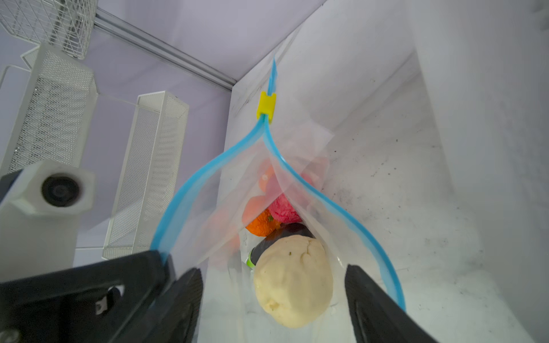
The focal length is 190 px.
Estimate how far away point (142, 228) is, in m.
0.36
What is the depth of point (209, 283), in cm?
50.3
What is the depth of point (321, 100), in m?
0.30
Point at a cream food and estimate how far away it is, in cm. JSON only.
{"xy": [294, 279], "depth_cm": 16.0}
